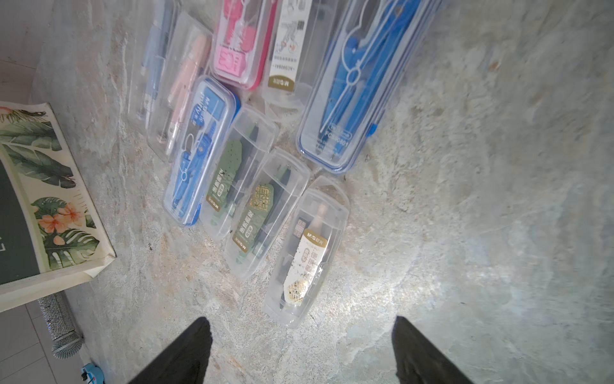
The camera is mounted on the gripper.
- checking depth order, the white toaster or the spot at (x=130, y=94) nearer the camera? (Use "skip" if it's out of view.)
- skip
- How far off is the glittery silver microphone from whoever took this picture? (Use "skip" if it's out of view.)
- about 51.3 centimetres
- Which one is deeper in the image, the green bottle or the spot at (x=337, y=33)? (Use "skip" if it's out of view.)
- skip
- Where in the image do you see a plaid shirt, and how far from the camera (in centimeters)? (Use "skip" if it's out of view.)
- skip
